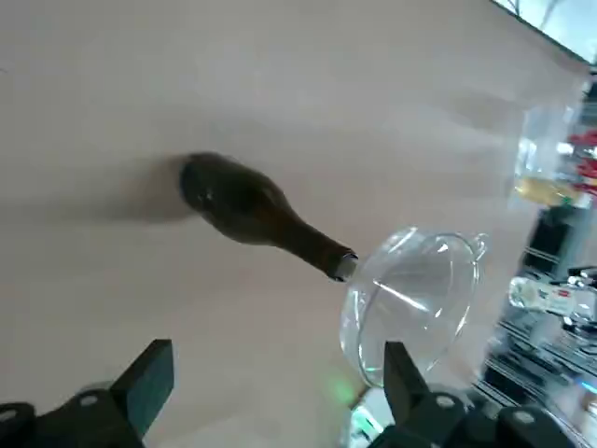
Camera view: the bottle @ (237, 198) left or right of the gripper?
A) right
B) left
B
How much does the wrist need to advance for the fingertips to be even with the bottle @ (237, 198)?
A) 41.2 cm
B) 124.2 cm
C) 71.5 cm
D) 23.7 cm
D
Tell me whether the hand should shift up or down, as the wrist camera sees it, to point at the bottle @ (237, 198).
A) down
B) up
B
